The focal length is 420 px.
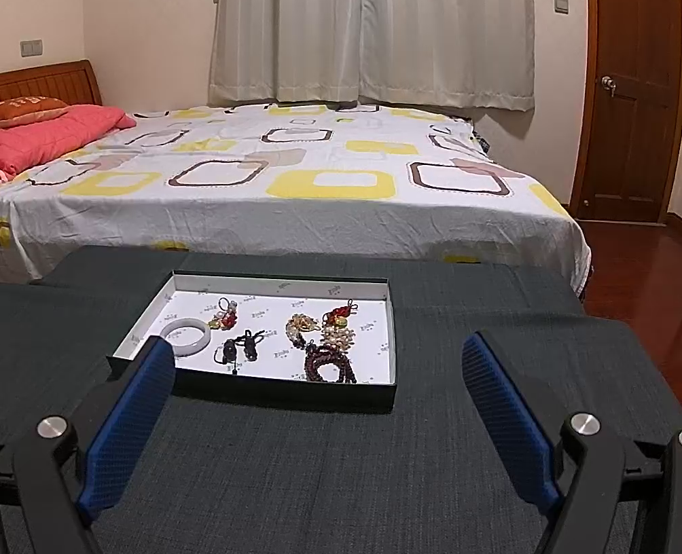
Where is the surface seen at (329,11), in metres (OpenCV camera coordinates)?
(-0.041, -1.275, 1.720)

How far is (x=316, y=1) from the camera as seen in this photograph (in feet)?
5.547

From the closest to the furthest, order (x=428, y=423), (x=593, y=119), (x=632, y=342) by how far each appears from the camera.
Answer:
(x=428, y=423) → (x=632, y=342) → (x=593, y=119)

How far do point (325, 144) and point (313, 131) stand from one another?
24.9 centimetres

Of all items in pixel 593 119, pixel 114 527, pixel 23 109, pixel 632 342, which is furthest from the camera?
pixel 593 119

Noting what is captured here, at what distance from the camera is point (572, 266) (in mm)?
749

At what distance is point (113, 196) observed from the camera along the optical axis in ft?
2.689

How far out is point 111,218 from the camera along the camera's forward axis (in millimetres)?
809

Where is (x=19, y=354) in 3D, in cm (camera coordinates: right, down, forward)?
(-44.3, 12.3, 44.6)

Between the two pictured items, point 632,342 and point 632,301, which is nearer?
point 632,342

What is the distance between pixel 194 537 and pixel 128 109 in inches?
96.38

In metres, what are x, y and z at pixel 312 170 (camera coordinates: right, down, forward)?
(-0.066, -0.247, 0.940)

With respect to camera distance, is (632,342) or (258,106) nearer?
(632,342)

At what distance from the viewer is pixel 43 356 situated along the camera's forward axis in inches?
17.79

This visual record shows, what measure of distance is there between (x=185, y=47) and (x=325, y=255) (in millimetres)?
1846

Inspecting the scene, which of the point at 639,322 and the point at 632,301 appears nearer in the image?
the point at 639,322

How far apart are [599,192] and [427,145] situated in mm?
1557

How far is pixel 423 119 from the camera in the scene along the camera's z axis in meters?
1.708

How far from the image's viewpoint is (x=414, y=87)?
1865 millimetres

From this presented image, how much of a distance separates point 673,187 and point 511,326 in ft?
8.422

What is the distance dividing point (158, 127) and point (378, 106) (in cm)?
107.9

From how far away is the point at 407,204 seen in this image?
0.743 metres

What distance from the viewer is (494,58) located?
69.32 inches
